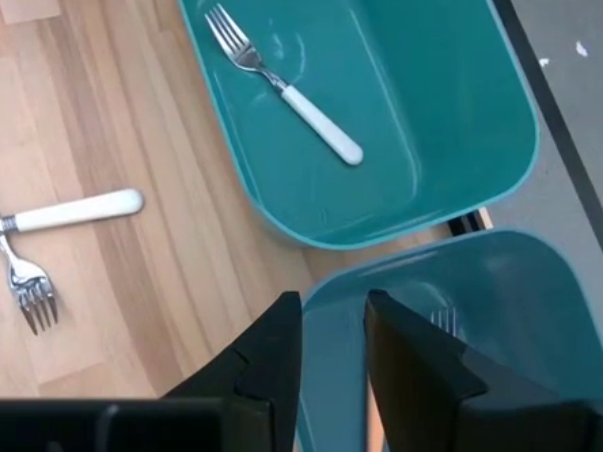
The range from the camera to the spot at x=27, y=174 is 12.6 inches.
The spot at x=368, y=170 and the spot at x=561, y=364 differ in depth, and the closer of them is the spot at x=561, y=364.
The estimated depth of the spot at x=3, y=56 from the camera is 13.1 inches.
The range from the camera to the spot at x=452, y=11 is 12.2 inches.
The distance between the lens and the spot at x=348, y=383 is 13.3 inches.
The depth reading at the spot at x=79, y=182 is 12.8 inches.
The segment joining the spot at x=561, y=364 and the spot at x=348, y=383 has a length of 5.7 inches.
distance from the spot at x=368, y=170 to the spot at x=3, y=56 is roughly 11.8 inches
